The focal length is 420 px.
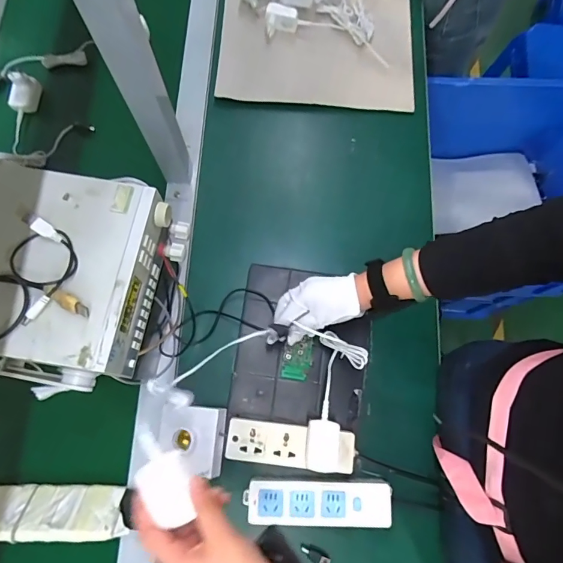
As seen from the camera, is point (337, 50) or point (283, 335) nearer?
point (283, 335)

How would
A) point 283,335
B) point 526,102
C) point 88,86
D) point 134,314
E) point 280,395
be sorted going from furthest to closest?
point 526,102, point 88,86, point 280,395, point 283,335, point 134,314

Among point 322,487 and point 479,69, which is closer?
point 322,487

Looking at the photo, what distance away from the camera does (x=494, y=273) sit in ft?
1.496

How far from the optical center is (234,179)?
71.8 cm

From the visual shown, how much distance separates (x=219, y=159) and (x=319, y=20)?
329 mm

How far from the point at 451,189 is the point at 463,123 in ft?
0.499

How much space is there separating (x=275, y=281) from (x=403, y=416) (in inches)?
10.75

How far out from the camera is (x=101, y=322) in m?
0.434

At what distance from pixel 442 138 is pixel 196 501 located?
0.964 metres

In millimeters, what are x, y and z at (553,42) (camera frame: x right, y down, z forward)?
(763, -670, 1170)

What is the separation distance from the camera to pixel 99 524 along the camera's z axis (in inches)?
21.14

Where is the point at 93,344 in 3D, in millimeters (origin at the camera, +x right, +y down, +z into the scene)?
(-194, 65, 430)

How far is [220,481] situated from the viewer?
58.3 centimetres

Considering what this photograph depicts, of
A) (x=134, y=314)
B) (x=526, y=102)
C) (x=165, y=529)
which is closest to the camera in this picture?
(x=165, y=529)

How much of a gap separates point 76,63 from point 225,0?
310 mm

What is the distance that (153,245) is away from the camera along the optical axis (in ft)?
1.616

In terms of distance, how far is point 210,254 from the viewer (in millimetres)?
713

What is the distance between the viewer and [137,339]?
50.1cm

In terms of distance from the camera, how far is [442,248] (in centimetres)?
49.6

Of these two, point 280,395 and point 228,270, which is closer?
point 280,395

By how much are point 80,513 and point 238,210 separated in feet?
1.638

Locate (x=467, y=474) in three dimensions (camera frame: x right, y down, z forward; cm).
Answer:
(20.9, 21.6, 46.6)
